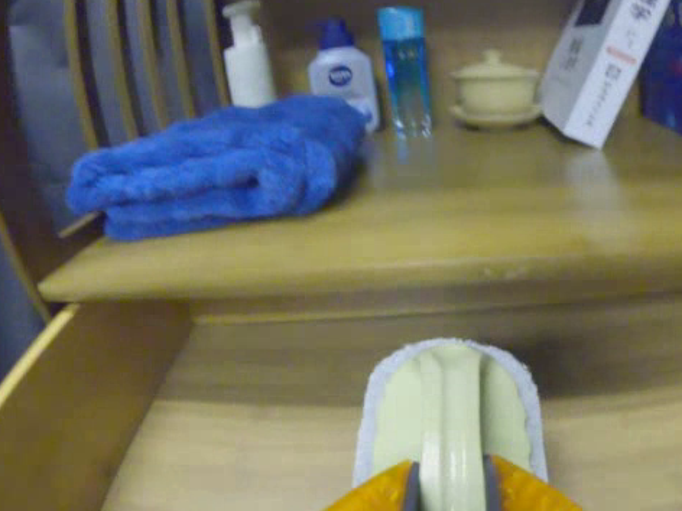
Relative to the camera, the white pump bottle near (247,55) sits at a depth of 43 cm.
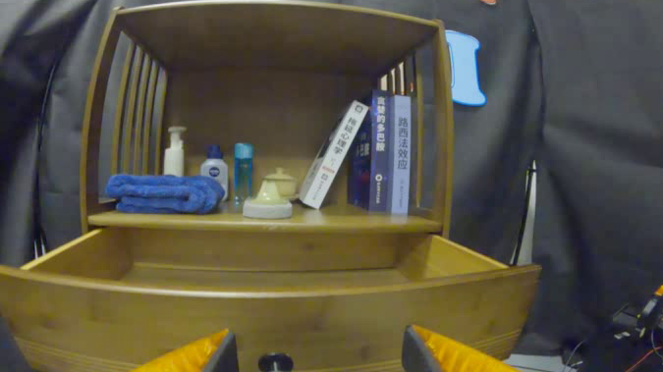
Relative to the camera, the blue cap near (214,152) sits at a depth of 67 cm.
